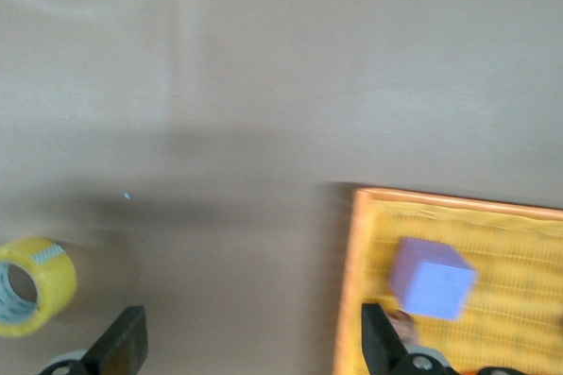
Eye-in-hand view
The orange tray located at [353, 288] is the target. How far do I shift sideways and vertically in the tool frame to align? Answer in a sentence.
It's 3.5 inches right and 3.1 inches down.

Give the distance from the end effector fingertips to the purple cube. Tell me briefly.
Something like 10.7 inches.

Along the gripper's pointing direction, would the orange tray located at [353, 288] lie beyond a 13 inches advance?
No

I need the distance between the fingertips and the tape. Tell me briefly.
14.9 inches.

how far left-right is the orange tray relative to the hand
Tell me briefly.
Just about 3.5 inches right.

